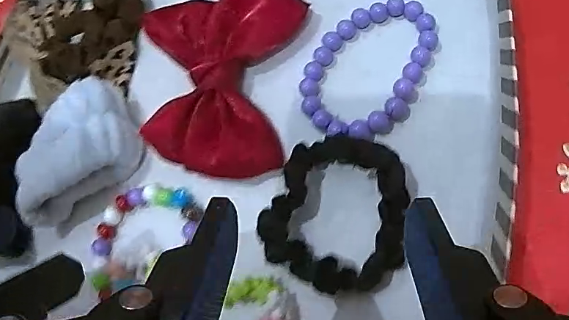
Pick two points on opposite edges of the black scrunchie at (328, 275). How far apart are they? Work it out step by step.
True size: about 6.5 cm
Edges: (326, 293), (339, 135)
Apparent size = sqrt((339 - 326)^2 + (293 - 135)^2) = 159 px
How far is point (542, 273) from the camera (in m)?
0.155
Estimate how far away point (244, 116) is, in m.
0.204
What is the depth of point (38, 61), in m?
0.239
